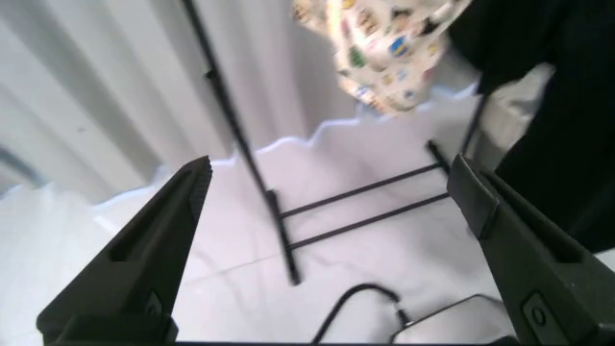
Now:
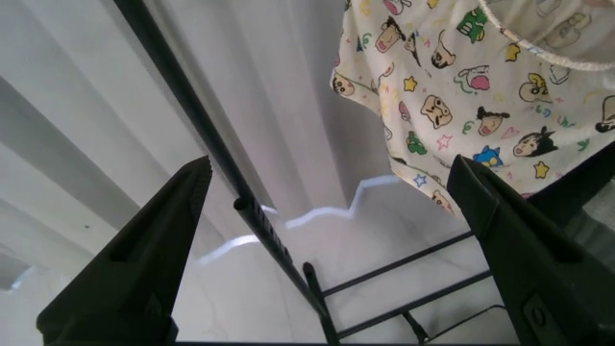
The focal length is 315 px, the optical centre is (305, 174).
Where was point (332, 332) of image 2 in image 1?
[286, 244]
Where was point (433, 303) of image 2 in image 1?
[375, 224]
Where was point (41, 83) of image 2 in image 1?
out of view
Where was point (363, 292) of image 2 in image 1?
[317, 213]
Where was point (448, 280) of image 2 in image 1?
[390, 206]
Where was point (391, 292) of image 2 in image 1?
[341, 214]
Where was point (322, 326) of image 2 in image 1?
[279, 240]
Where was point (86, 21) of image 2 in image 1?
out of view
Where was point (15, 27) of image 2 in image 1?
out of view
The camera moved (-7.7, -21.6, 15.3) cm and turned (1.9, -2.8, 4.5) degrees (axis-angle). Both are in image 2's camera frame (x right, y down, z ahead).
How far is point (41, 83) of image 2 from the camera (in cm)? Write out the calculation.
Match in image 1: out of view, so can't triangulate
Estimated depth ≈ 70.3 cm
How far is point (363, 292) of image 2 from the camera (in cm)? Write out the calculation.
Match in image 1: (317, 213)
Lens distortion: small
With the camera's turn undone = (317, 213) rotated by (-1.9, 2.8, -4.5) degrees = (336, 222)
Parallax in y = 222 - 292 = -70 px
Pixels from centre = 222 - 174 = 48 px
Depth = (focal length · move down - pixels from centre · move ahead) / parallax = (315 · (-21.6) - 48 · 15.3) / (-70) = (-6804 - 734.4) / (-70) = -7538.4 / (-70) = 107.7 cm
